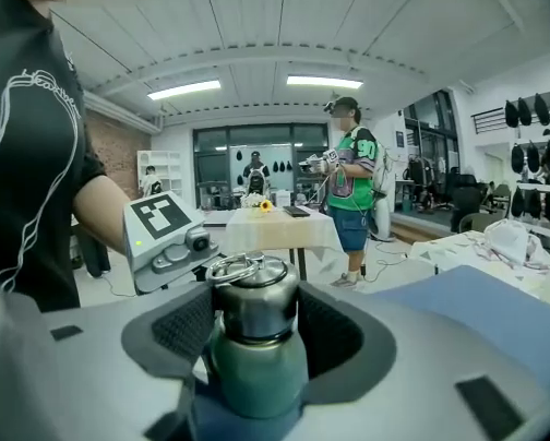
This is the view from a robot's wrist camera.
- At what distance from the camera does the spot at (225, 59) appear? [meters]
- 1.42 m
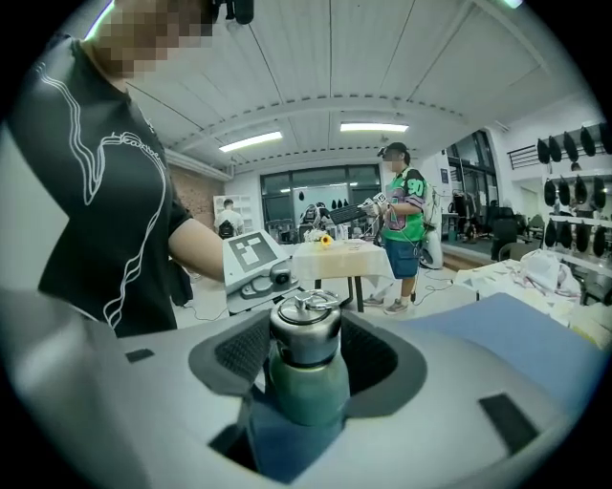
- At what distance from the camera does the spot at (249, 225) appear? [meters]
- 3.85 m
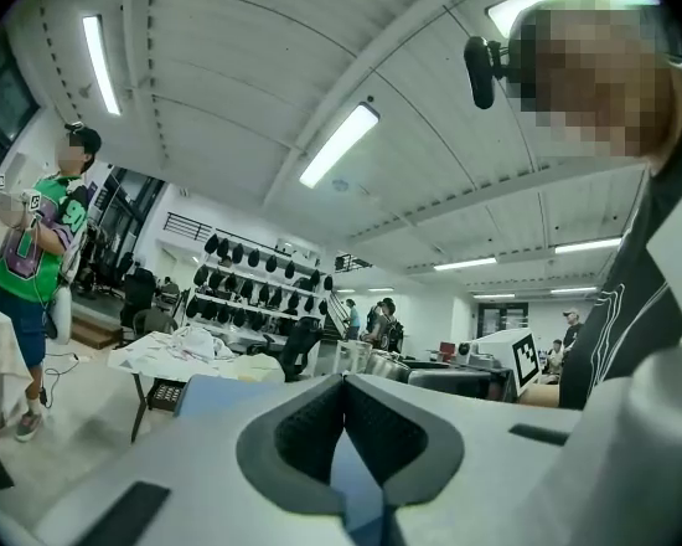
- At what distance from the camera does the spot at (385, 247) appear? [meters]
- 3.99 m
